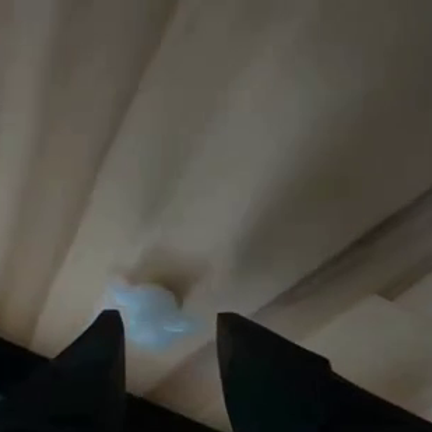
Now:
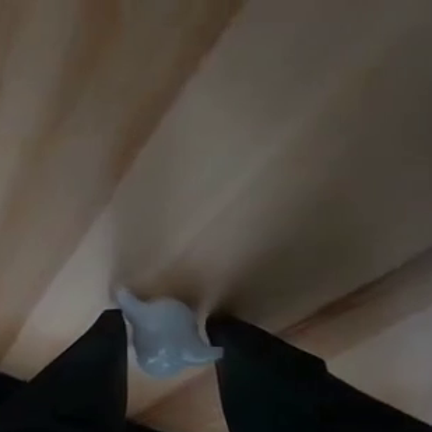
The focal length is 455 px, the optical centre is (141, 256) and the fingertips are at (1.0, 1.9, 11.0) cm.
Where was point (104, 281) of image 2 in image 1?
[101, 270]
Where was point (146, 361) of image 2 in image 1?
[142, 336]
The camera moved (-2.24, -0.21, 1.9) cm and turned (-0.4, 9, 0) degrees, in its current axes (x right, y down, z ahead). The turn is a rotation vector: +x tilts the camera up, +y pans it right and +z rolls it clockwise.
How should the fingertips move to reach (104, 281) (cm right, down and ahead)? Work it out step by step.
In image 1: (101, 270)
Lens distortion: small
With the camera's turn undone = (101, 270) rotated by (0.4, -9, 0) degrees = (27, 267)
Shift in x = 27 - 104 = -77 px
Pixels from centre = 27 - 141 = -114 px
Depth = (focal length · move right - pixels from centre · move ahead) / shift = (455 · (-2.24) - (-114) · 1.9) / (-77) = (-1019.2 - (-216.6)) / (-77) = -802.6 / (-77) = 10.4 cm
Right of the camera = (x - centre x) · depth / focal length = (104 - 141) · 10.4 / 455 = -0.8 cm
Down from the camera = (y - centre y) · depth / focal length = (281 - 256) · 10.4 / 455 = 0.6 cm
Offset = (right, down, depth) - fingertips = (-0.8, 0.6, 10.4) - (1.0, 1.9, 11.0) = (-1.8, -1.3, -0.6) cm
Would closing now pinch that exact spot? maybe
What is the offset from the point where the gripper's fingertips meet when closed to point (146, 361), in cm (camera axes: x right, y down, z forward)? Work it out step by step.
In image 1: (142, 336)
Lens distortion: small
With the camera's turn undone = (142, 336) rotated by (0.4, -9, 0) degrees = (70, 334)
Shift in x = 70 - 146 = -76 px
Pixels from centre = 70 - 141 = -71 px
Depth = (focal length · move right - pixels from centre · move ahead) / shift = (455 · (-2.24) - (-71) · 1.9) / (-76) = (-1019.2 - (-134.9)) / (-76) = -884.3 / (-76) = 11.6 cm
Right of the camera = (x - centre x) · depth / focal length = (146 - 141) · 11.6 / 455 = 0.1 cm
Down from the camera = (y - centre y) · depth / focal length = (361 - 256) · 11.6 / 455 = 2.7 cm
Offset = (right, down, depth) - fingertips = (0.1, 2.7, 11.6) - (1.0, 1.9, 11.0) = (-0.9, 0.8, 0.6) cm
Would closing now pinch that exact spot? yes
